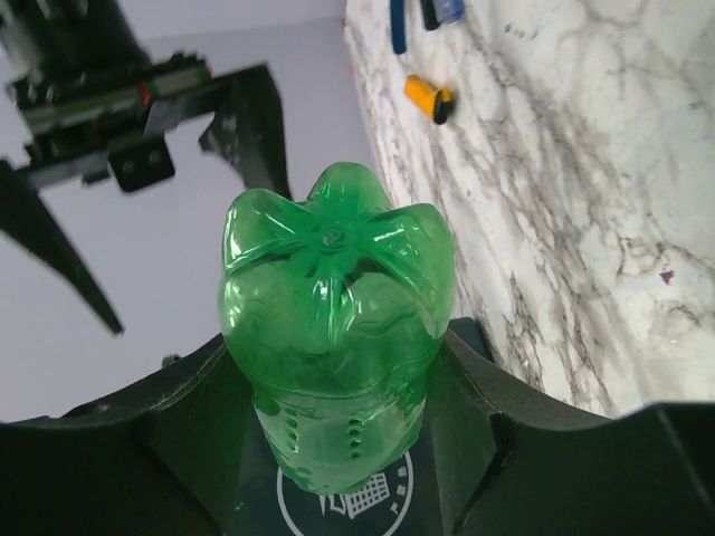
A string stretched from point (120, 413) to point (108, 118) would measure 8 inches.
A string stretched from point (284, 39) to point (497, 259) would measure 26 inches.
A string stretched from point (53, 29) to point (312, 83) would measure 28 inches.
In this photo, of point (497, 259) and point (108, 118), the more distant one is point (497, 259).
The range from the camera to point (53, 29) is 7 inches.
